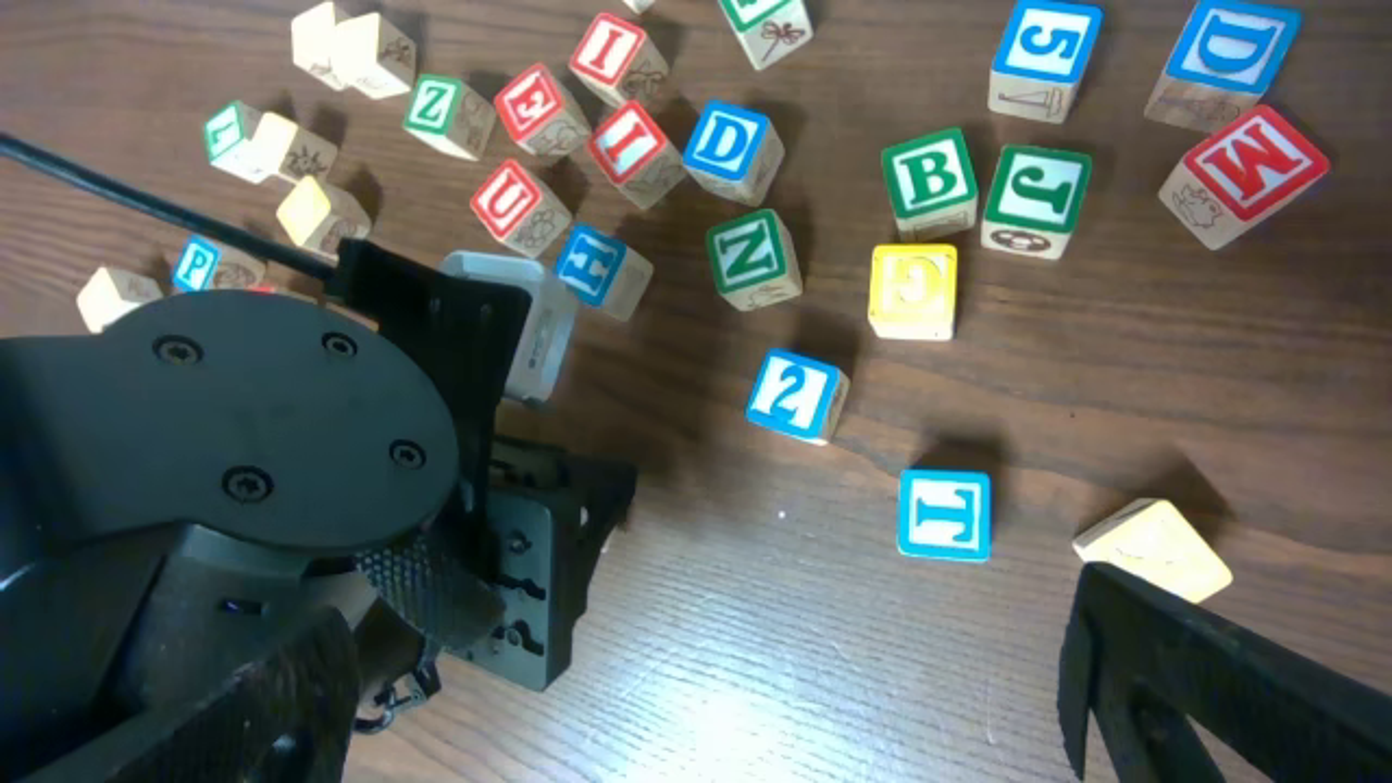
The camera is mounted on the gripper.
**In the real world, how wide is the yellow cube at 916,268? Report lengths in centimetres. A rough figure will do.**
3 centimetres.

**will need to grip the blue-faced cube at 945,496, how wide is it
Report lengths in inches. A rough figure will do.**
1 inch.

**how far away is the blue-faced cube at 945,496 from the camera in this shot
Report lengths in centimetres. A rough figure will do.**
25 centimetres.

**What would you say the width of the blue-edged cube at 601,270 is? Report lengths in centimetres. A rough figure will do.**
4 centimetres.

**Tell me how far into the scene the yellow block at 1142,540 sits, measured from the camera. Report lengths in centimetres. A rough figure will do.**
22 centimetres.

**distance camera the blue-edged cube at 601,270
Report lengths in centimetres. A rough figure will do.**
31 centimetres.

